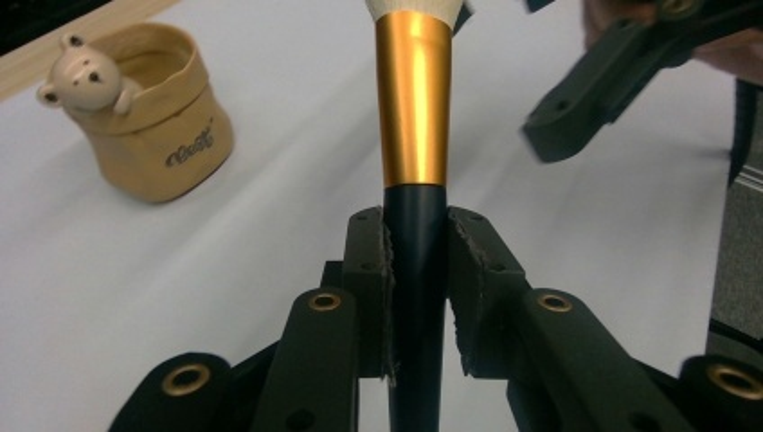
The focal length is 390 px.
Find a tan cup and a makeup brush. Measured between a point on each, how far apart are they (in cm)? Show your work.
Tan cup: pixel (162, 144), depth: about 22.5 cm
Makeup brush: pixel (414, 22), depth: about 9.2 cm
Offset across the image: about 13.4 cm
Depth offset = 22.5 - 9.2 = 13.3 cm
Total distance = sqrt(offset across the image^2 + depth offset^2) = sqrt(13.4^2 + 13.3^2) = 18.9 cm
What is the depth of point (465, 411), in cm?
19.7
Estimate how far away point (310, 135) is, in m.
0.295
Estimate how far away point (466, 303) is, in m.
0.079
